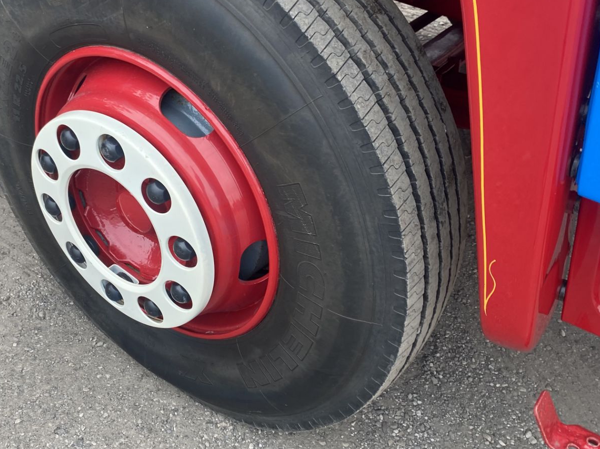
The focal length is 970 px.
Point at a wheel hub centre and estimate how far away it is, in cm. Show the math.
Location: (123, 218)
Opposite edges: (53, 119), (190, 319)
Size in pixels = √((190 − 53)² + (319 − 119)²) = 242 px
Actual size ≈ 40.8 cm
Depth = focal length × actual size ÷ size in pixels = 970 × 40.8 ÷ 242 = 163.5 cm
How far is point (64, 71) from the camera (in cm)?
161.6
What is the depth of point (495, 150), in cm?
121.4
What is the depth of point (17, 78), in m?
1.66
